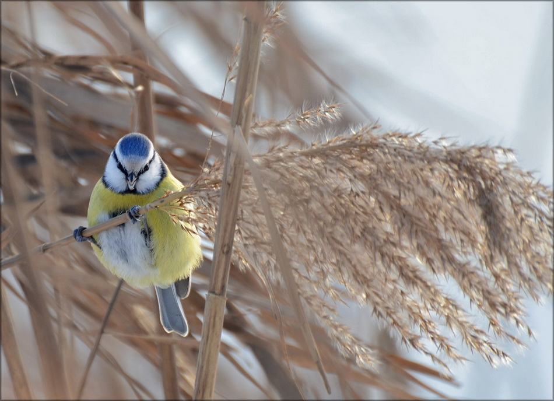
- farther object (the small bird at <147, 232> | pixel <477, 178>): The small bird at <147, 232>.
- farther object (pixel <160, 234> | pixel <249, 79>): Pixel <160, 234>.
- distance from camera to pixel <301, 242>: 12 inches.
